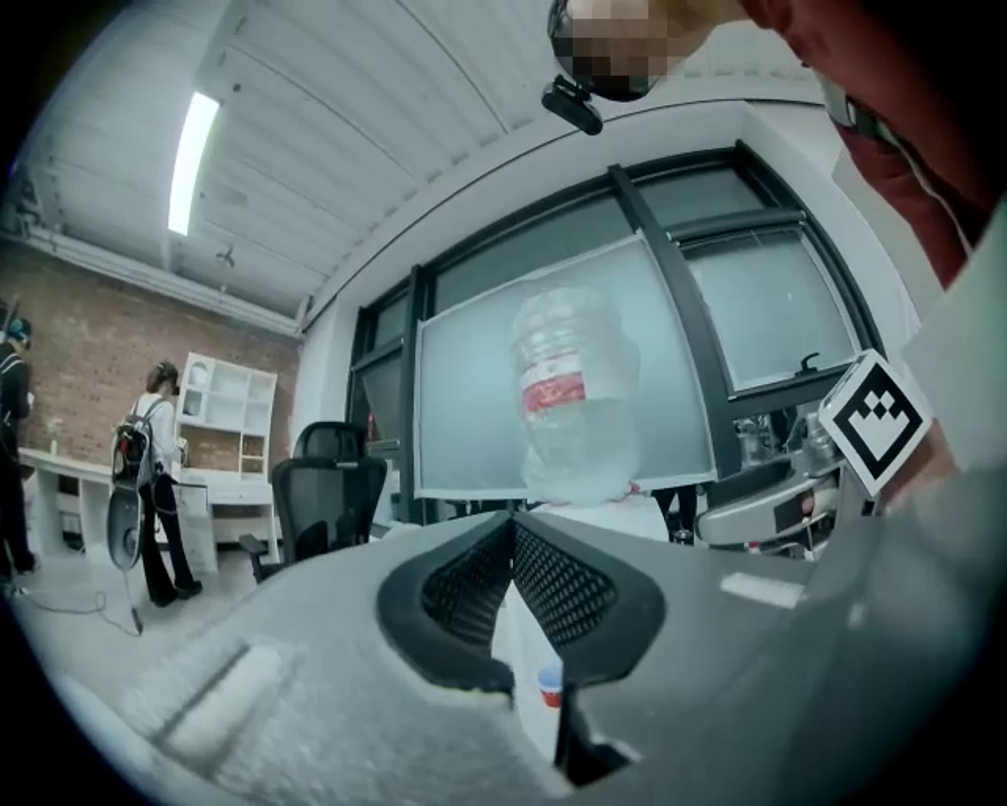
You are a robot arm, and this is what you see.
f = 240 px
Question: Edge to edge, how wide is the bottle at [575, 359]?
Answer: Roughly 23.6 cm

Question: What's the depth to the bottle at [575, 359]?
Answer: Roughly 43.6 cm

